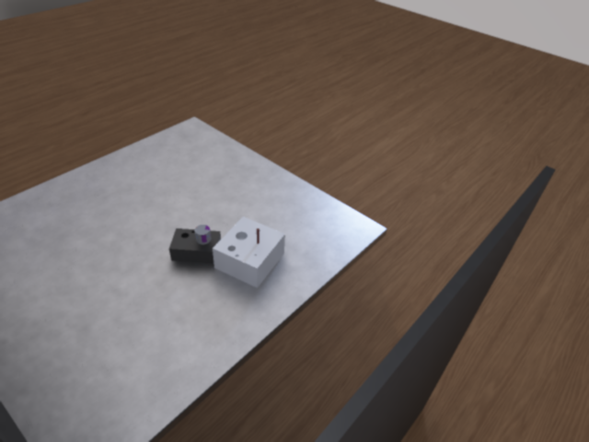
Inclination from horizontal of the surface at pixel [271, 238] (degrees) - 0°
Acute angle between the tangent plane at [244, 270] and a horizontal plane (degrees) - 90°
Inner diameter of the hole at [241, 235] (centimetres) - 3.1 centimetres
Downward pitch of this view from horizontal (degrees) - 43°
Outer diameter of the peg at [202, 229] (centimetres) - 4.0 centimetres
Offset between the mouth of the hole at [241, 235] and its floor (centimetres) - 2.3 centimetres
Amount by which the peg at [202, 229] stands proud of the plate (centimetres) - 3.6 centimetres
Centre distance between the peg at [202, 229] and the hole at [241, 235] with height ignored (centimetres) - 10.6 centimetres
